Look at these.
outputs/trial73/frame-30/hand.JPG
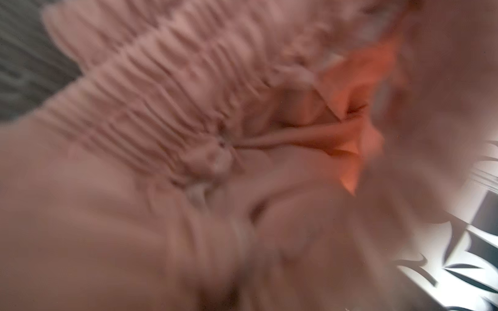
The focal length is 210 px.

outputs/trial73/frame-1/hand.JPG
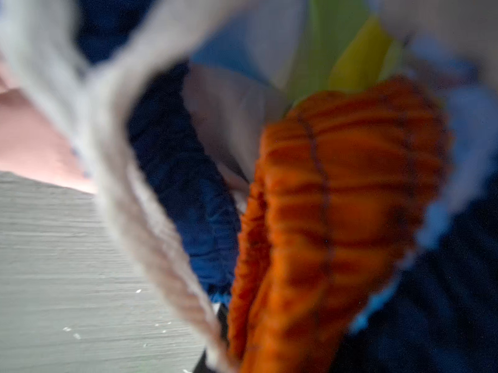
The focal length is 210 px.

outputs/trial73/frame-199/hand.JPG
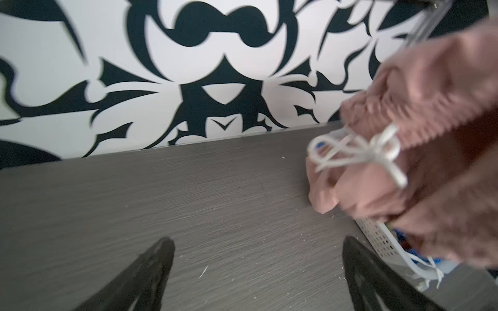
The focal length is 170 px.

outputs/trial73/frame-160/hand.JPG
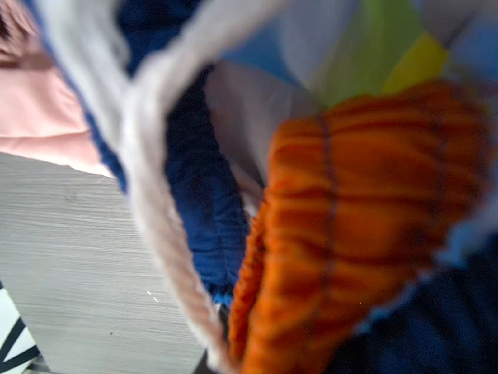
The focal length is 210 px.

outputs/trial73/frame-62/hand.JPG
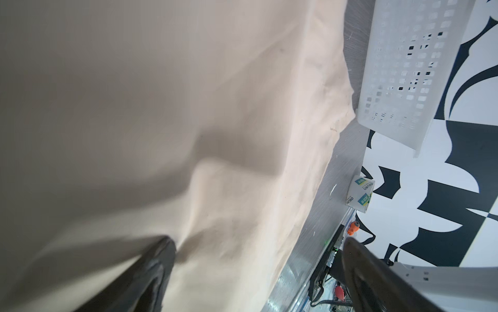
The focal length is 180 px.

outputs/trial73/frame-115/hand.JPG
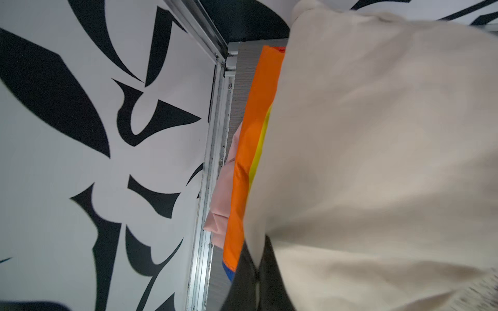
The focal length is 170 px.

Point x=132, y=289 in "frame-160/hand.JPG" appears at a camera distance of 24.7 centimetres.
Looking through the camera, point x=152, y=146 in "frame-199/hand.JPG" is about 54.2 centimetres away.
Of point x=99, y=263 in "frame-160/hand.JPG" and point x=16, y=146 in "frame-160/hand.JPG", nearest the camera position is point x=16, y=146 in "frame-160/hand.JPG".
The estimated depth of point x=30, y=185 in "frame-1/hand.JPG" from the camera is 12.6 centimetres.
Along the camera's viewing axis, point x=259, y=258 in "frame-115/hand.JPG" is 7.6 centimetres out.
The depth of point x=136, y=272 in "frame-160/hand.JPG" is 23.6 centimetres.
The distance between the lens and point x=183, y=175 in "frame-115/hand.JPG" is 34.4 centimetres.
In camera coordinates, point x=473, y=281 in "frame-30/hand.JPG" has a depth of 64.0 centimetres.
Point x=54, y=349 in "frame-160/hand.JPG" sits 31.3 centimetres from the camera.
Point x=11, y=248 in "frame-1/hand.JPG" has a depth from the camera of 14.0 centimetres.
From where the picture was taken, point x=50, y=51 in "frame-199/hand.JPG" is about 32.0 centimetres away.
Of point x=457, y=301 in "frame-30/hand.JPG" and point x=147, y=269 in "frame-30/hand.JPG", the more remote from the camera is point x=457, y=301 in "frame-30/hand.JPG".
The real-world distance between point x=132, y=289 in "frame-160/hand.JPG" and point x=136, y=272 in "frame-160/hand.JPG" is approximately 2.7 centimetres.
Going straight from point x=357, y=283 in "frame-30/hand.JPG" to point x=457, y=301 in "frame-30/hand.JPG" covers 87.7 centimetres.
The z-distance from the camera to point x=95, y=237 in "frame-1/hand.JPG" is 14.8 centimetres.
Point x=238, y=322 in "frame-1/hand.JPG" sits 7.3 centimetres from the camera.
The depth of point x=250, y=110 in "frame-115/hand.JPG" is 21.1 centimetres.
